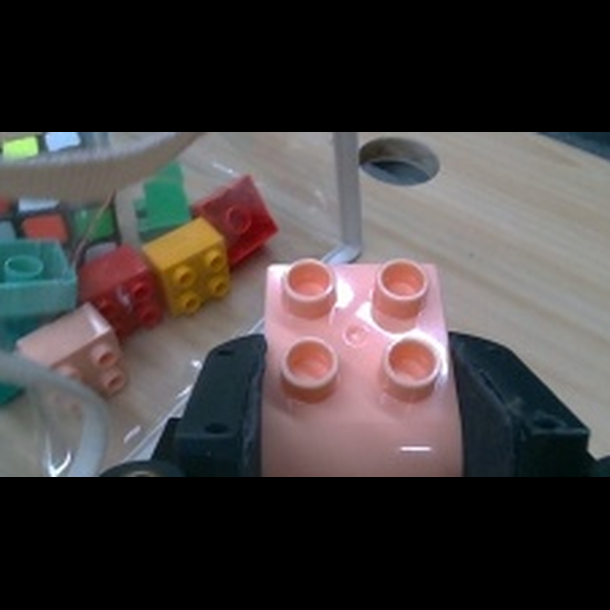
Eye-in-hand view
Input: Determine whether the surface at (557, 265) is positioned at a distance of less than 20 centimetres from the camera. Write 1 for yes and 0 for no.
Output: 0
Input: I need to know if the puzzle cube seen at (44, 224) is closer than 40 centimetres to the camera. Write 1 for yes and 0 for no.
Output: 1
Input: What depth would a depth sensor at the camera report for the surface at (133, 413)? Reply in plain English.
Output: The surface at (133, 413) sits about 23.8 centimetres away.
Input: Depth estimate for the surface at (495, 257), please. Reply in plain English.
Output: It's roughly 30.9 centimetres from the lens.
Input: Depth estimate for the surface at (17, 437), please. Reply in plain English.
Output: The surface at (17, 437) sits about 22.8 centimetres away.
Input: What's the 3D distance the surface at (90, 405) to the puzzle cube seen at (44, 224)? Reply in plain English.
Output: Roughly 7.3 centimetres.
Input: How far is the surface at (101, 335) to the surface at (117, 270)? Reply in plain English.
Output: About 3.3 centimetres.
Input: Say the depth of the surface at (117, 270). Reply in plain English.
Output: I'd estimate 24.5 centimetres.
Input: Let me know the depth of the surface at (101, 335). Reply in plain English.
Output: It's 22.4 centimetres away.
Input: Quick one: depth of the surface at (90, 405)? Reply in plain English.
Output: I'd estimate 22.7 centimetres.
